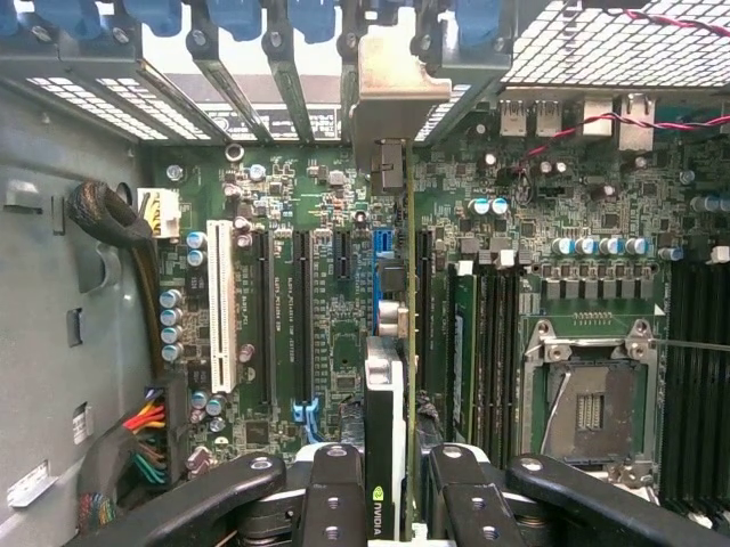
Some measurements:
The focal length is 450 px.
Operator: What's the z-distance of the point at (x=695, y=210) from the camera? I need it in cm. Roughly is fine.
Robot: 24 cm.
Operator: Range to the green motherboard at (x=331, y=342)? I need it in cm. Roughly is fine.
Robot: 24 cm.
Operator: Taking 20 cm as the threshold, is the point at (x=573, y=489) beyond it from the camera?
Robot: No.
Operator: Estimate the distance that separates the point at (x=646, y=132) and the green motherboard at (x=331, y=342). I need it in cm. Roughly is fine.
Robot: 18 cm.
